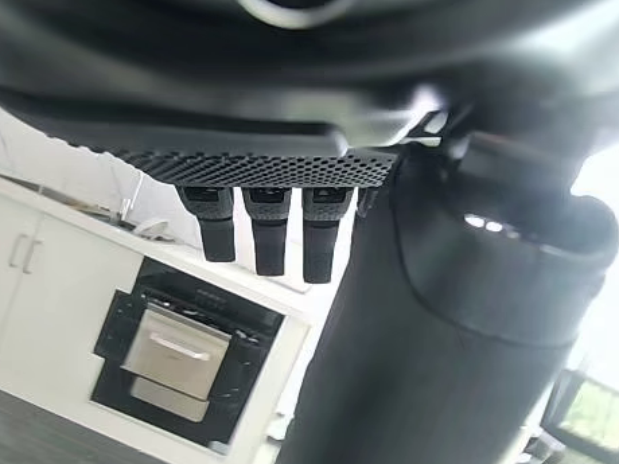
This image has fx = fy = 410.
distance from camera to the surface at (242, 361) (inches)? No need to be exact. 54 in
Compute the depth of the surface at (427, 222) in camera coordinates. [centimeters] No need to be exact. 7 cm
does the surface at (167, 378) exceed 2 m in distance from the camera no
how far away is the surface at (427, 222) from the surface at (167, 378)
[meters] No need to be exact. 1.46 m
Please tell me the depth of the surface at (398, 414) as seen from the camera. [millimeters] 72 mm
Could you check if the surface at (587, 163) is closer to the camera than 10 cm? yes
